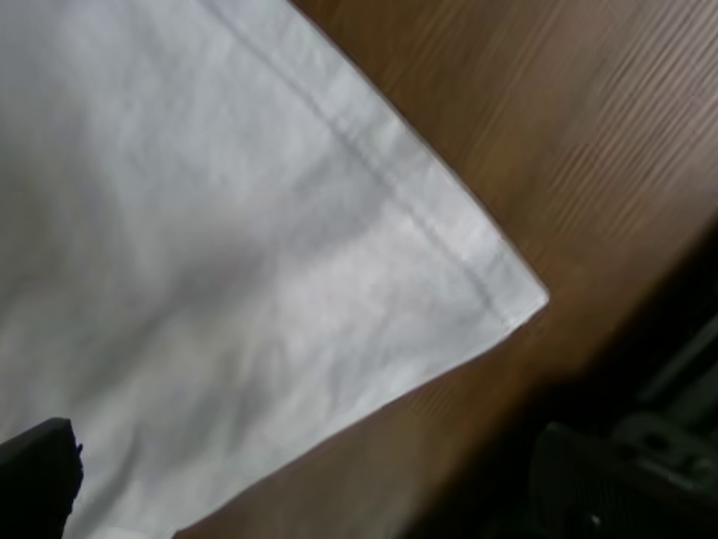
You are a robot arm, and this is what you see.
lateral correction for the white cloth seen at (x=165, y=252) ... left 2.5 in
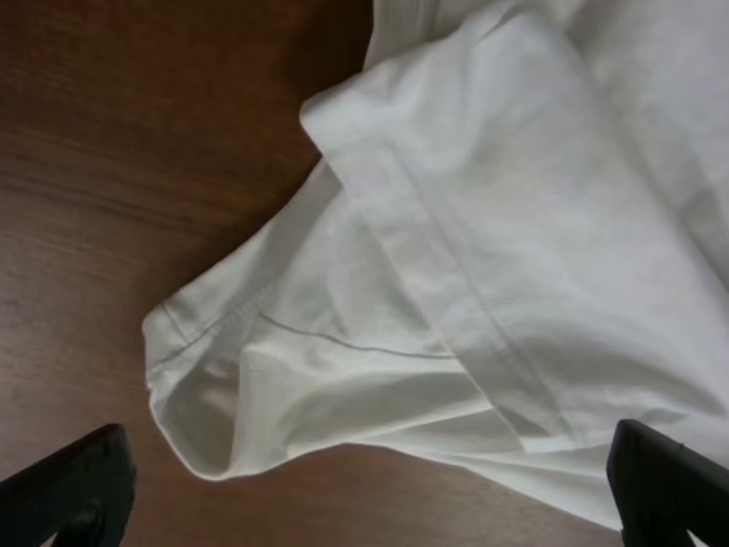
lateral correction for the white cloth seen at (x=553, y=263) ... right 2.5 in
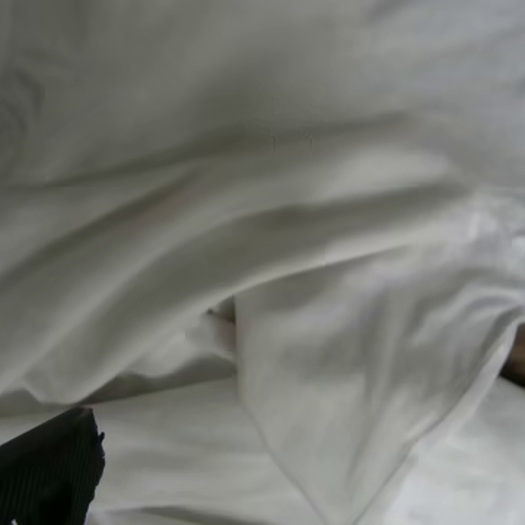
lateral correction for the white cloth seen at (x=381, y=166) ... right 1.0 in
